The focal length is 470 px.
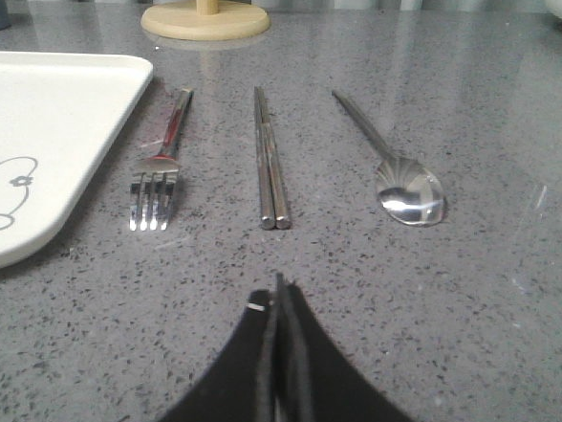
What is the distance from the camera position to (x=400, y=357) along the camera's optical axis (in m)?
0.174

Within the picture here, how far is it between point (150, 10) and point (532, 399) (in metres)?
0.550

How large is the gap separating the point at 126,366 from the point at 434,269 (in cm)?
13.4

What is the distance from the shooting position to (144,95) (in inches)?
14.55

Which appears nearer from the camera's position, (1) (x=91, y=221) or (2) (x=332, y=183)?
(1) (x=91, y=221)

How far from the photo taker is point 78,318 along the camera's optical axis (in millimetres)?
183

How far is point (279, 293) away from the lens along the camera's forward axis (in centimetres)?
11.0

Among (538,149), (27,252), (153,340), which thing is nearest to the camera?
(153,340)

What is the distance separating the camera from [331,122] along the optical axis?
0.340m

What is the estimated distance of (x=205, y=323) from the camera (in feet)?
0.601

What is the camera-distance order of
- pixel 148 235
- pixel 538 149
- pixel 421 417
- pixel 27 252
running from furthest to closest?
pixel 538 149 → pixel 148 235 → pixel 27 252 → pixel 421 417

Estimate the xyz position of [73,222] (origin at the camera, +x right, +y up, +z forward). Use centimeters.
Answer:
(-10.3, -0.6, 23.2)

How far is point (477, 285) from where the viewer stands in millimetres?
207

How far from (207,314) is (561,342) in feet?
0.444

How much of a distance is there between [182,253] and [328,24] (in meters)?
0.444

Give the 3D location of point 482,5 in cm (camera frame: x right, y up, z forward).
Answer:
(27.8, 28.4, 65.4)

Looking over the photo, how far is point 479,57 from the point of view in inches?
18.64

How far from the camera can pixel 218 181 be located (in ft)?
0.883

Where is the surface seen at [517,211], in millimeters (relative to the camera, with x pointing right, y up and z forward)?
(125, 0, 255)

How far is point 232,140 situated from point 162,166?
0.070m

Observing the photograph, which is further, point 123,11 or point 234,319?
point 123,11

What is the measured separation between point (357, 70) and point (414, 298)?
0.950ft

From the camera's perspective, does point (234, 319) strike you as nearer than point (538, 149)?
Yes
